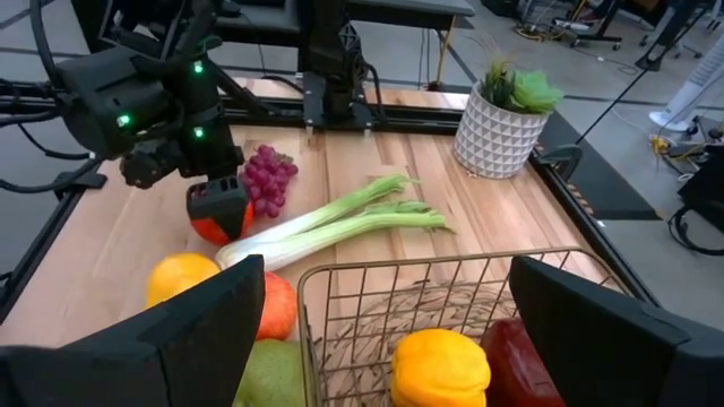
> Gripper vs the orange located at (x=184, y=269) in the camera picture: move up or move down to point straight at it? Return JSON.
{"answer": "down"}
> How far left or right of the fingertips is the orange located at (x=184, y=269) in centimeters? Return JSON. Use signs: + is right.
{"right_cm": -17.1}
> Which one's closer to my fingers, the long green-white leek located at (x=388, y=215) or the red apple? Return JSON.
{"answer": "red apple"}
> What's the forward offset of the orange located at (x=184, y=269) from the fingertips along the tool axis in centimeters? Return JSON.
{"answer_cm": 19.8}
